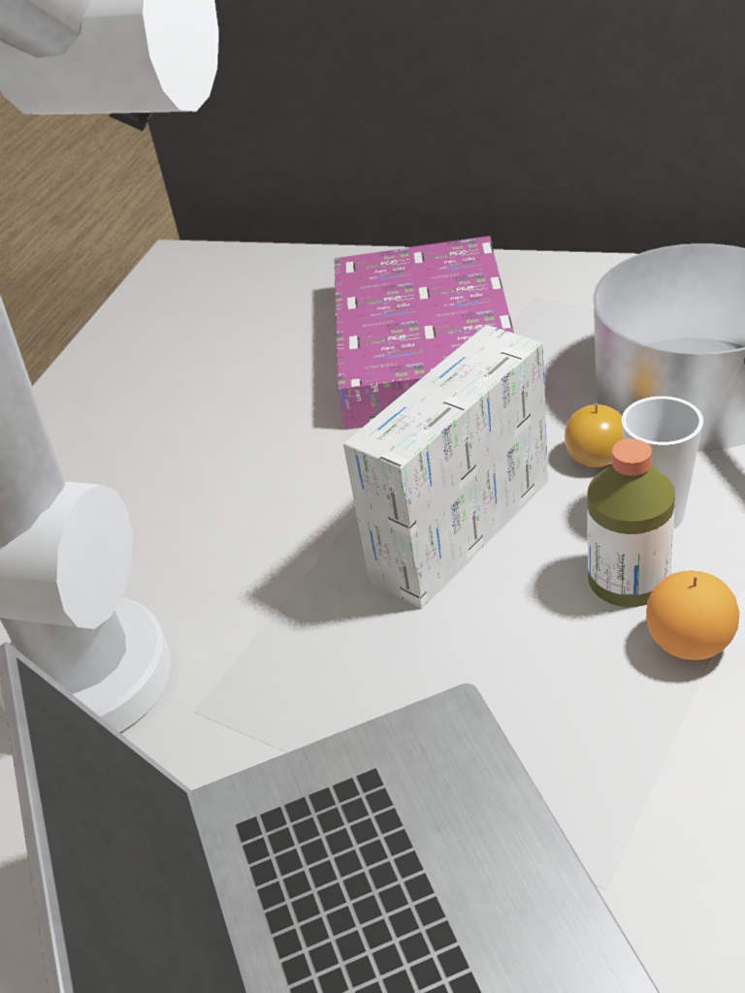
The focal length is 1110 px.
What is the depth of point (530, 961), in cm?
70.7
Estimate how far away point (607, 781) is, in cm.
81.2
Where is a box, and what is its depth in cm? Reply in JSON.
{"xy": [450, 463], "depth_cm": 91.7}
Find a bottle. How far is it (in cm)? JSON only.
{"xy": [630, 527], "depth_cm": 87.6}
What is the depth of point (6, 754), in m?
0.906
